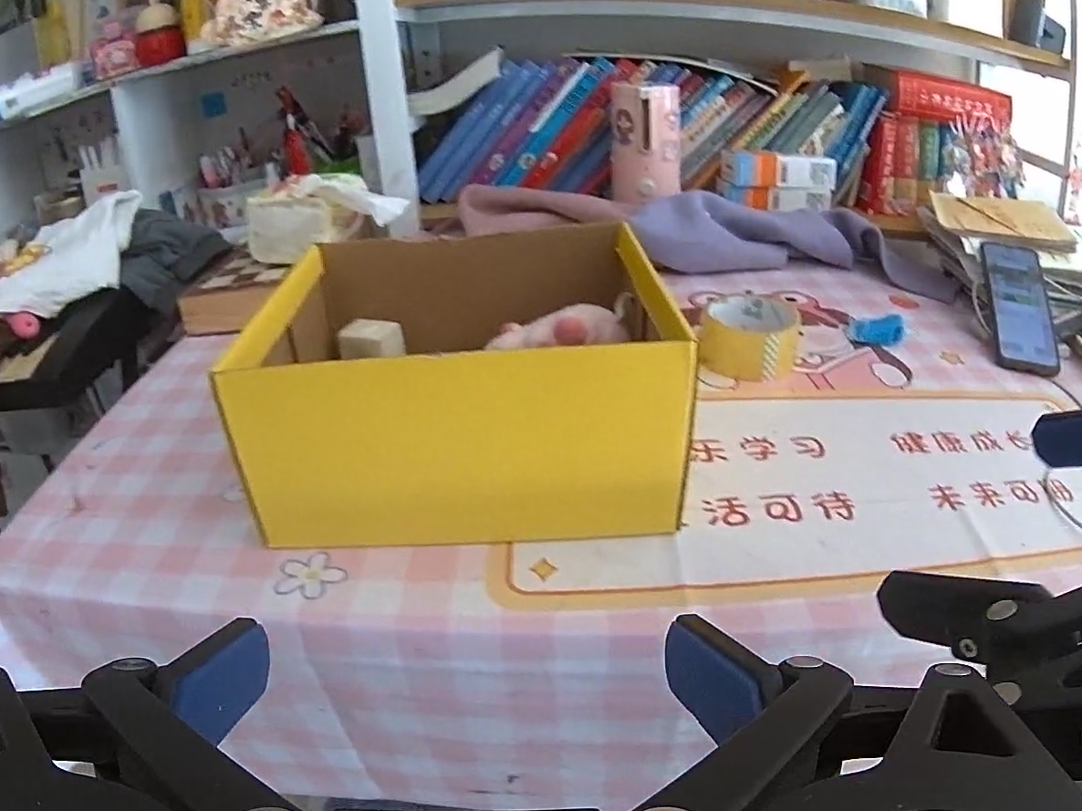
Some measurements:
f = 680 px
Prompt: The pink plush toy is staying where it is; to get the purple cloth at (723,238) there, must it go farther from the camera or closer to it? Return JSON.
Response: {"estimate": "closer"}

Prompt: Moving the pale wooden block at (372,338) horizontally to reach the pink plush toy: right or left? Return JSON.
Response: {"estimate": "right"}

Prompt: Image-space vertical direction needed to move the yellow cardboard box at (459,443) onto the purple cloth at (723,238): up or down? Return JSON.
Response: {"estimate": "up"}

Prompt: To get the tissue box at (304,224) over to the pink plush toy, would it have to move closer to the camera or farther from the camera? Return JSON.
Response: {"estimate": "closer"}

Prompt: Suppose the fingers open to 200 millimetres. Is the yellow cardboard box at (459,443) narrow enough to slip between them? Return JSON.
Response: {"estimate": false}

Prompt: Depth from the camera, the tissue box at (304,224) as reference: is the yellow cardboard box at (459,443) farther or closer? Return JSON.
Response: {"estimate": "closer"}

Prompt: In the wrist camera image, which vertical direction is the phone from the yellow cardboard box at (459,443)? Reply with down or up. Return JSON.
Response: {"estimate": "up"}

